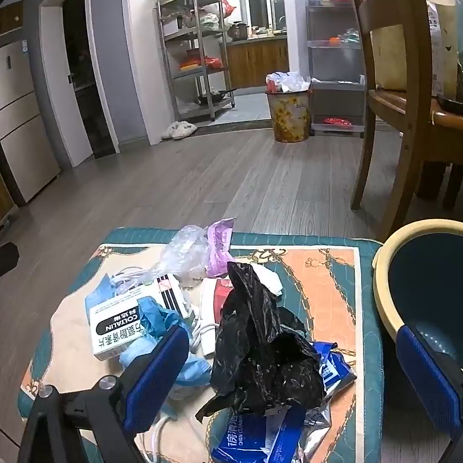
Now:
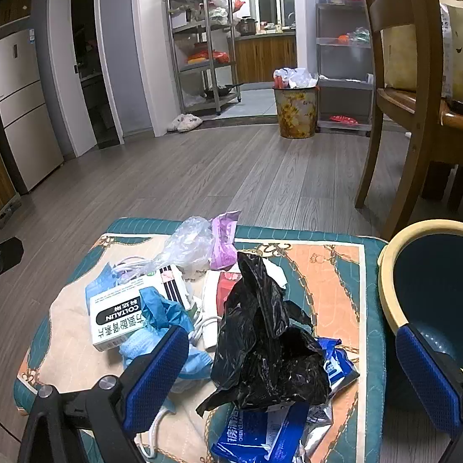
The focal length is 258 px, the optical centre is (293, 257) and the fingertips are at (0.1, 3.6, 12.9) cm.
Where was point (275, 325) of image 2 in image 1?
[266, 331]
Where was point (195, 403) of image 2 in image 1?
[195, 409]
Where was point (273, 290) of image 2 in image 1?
[265, 297]
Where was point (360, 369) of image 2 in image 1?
[357, 372]
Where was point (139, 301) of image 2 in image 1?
[138, 311]
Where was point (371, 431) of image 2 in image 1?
[369, 432]
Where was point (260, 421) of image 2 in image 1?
[259, 425]
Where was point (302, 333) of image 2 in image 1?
[297, 338]
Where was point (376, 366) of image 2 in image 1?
[373, 367]
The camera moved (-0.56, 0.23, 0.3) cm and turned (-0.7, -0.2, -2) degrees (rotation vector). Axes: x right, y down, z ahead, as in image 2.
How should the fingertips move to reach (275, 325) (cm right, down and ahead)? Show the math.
Match in image 1: (266, 331)
Lens distortion: small
Without the rotation = (266, 331) rotated by (0.7, 0.2, 2) degrees = (264, 327)
Parallax in x = 264 - 275 = -11 px
Pixels from centre = 264 - 293 = -29 px
Depth = (focal length * move right - pixels from centre * move ahead) / parallax = (258 * (-0.56) - (-29) * 0.3) / (-11) = (-144.48 - (-8.7)) / (-11) = -135.78 / (-11) = 12.3 cm
Right of the camera = (x - centre x) * depth / focal length = (275 - 293) * 12.3 / 258 = -0.9 cm
Down from the camera = (y - centre y) * depth / focal length = (325 - 257) * 12.3 / 258 = 3.2 cm
Offset = (right, down, depth) - fingertips = (-0.9, 3.2, 12.3) - (0.1, 3.6, 12.9) = (-1.0, -0.4, -0.6) cm
Between the fingers? yes
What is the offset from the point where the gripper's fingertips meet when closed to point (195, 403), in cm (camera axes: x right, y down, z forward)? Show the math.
Match in image 1: (195, 409)
Lens distortion: too large to triangulate
Estimated depth: about 21.3 cm
Right of the camera: about -9.8 cm
Down from the camera: about 14.5 cm
Offset = (right, down, depth) - fingertips = (-9.8, 14.5, 21.3) - (0.1, 3.6, 12.9) = (-9.9, 10.9, 8.4) cm
Between the fingers? no
